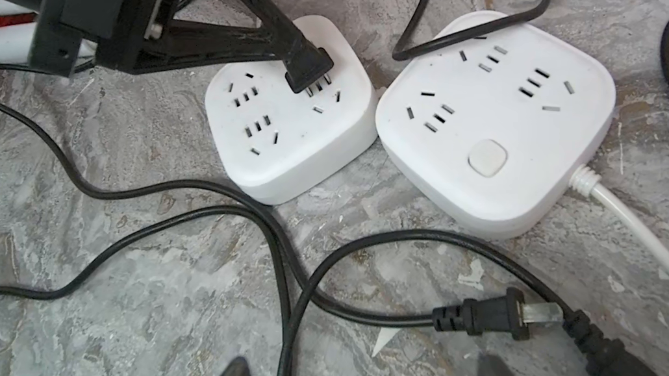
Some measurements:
What's the actual width across the white square power strip at pixel (494, 113)?
9.6 centimeters
Which is at less depth: the white square power strip at pixel (494, 113) or the plug at pixel (503, 313)?
the plug
Checking: how far is the plug at pixel (503, 313) from the white square power strip at pixel (494, 113)?
8.7 centimeters
